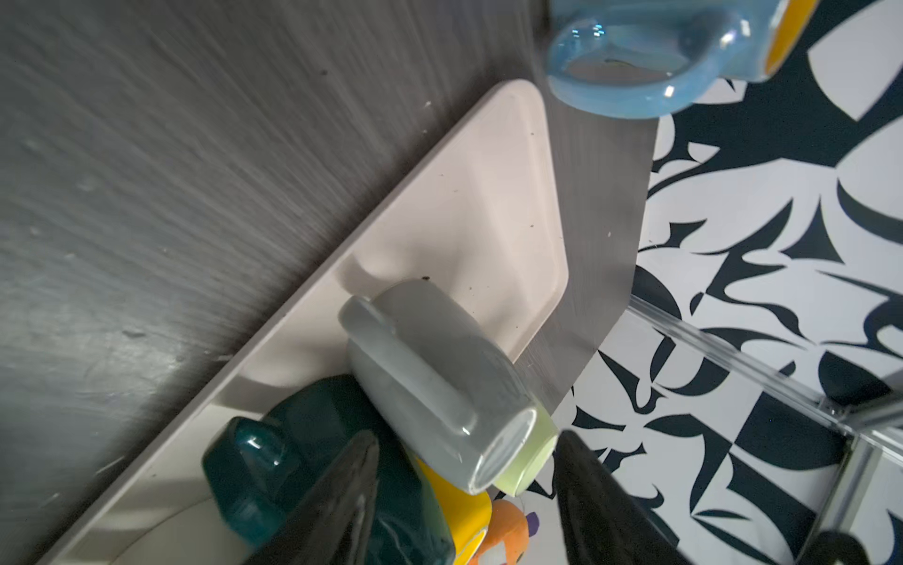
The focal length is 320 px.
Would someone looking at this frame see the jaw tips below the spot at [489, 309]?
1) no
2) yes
2
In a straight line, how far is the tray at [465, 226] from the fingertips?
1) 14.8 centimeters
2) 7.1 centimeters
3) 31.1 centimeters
1
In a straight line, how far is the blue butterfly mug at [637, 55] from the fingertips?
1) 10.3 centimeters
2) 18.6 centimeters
2
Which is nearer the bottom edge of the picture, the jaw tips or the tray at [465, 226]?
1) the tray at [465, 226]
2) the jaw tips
2
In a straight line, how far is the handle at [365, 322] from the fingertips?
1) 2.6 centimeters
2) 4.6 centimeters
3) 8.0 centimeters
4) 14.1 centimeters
3
